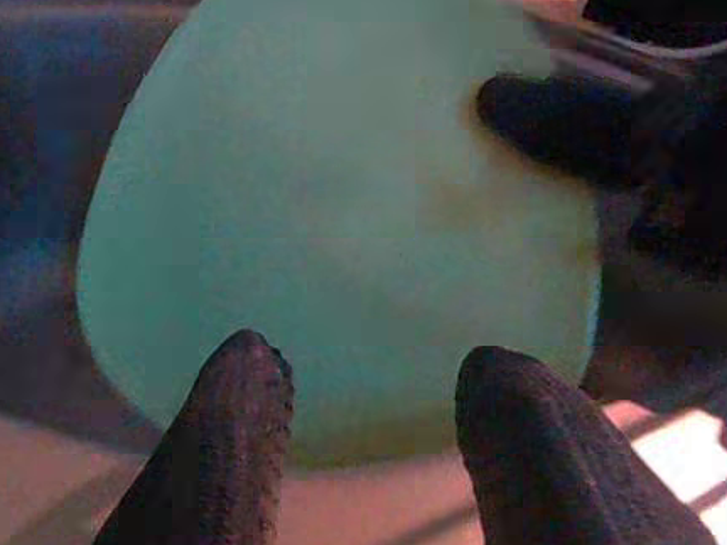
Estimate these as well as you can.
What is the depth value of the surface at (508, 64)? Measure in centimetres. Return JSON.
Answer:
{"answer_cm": 24.6}
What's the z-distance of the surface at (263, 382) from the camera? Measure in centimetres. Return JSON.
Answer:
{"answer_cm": 8.3}
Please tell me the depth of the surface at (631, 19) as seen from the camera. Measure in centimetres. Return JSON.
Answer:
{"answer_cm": 59.5}
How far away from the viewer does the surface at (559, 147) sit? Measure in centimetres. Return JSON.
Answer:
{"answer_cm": 23.5}
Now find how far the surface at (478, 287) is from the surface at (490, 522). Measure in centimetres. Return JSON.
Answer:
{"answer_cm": 15.5}
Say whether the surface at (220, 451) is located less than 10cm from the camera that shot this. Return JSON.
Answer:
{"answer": true}
